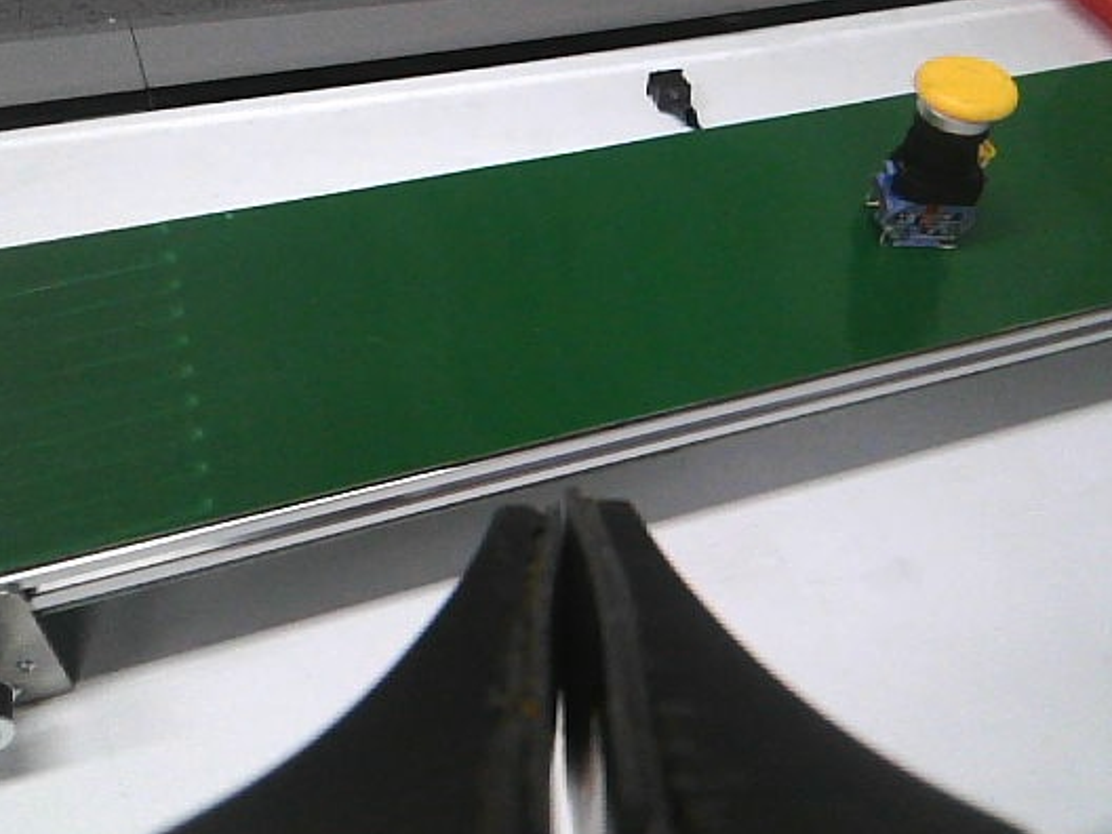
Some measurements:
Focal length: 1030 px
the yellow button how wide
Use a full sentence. The true width of the yellow button is 0.04 metres.
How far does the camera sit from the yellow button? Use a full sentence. The estimated depth of the yellow button from the camera is 0.39 metres.
